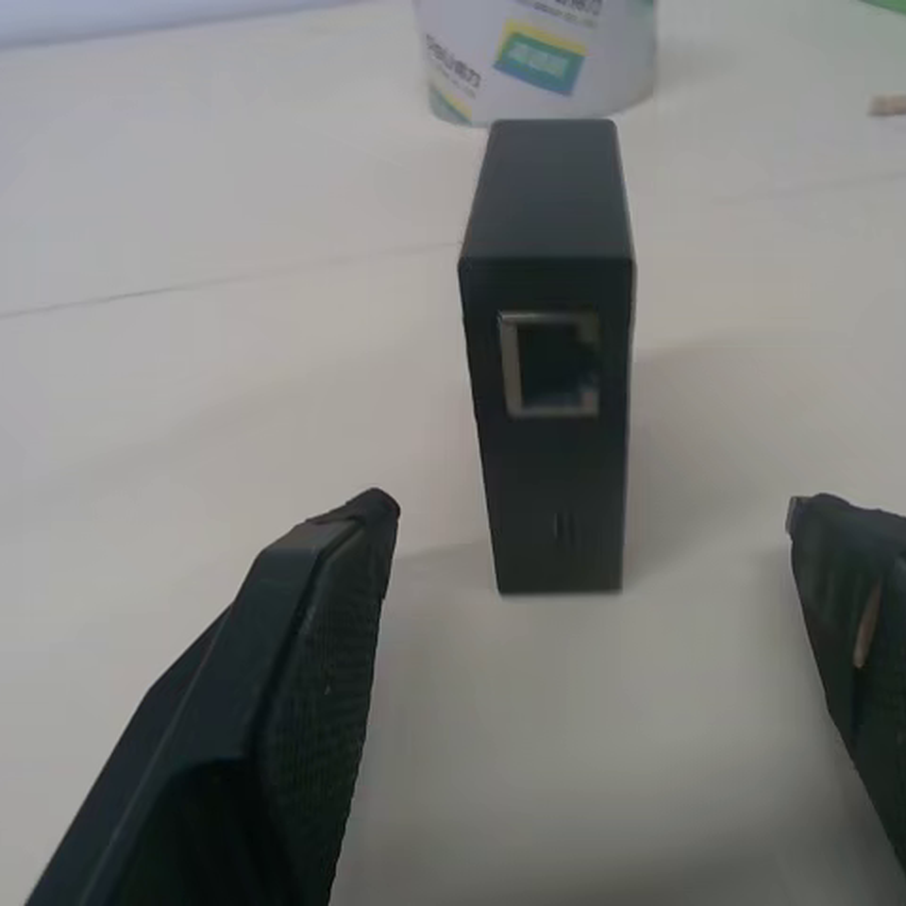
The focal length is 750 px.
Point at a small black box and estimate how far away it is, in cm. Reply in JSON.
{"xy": [548, 350], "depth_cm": 8.7}
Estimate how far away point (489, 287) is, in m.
0.08
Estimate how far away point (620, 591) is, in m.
0.11
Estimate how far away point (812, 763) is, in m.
0.09
